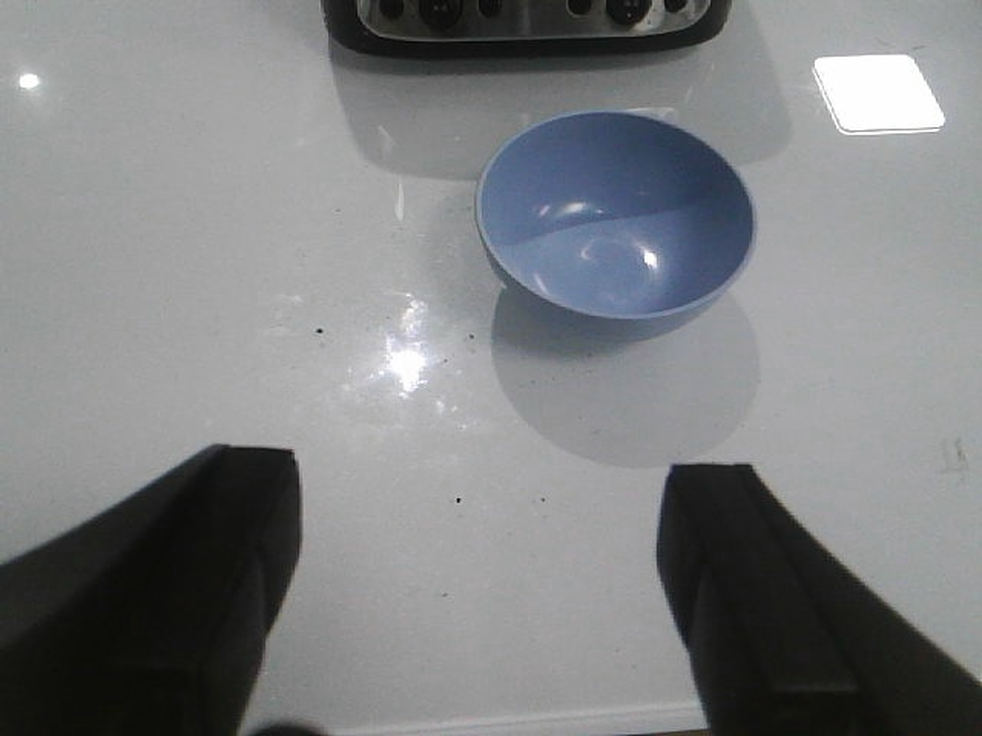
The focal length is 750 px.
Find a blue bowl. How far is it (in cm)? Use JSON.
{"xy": [611, 213], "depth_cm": 42.6}
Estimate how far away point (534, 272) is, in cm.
41.0
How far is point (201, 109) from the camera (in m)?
0.48
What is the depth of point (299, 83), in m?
0.50
